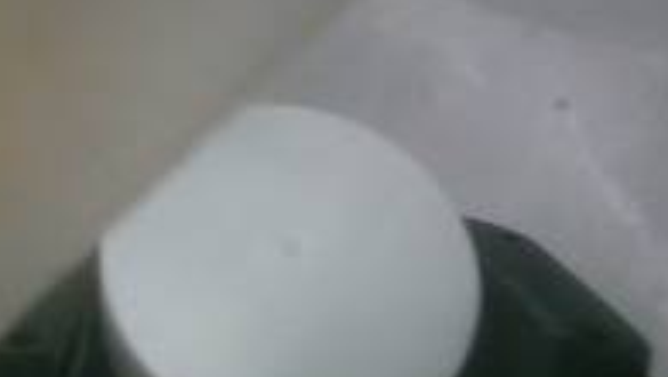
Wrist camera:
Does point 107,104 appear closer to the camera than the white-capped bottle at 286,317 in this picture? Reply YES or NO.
NO.
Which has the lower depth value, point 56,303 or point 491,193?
Point 56,303.
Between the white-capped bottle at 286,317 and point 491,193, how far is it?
About 10.2 centimetres.
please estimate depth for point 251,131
About 7.0 centimetres.
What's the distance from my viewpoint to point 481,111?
About 17.1 centimetres.
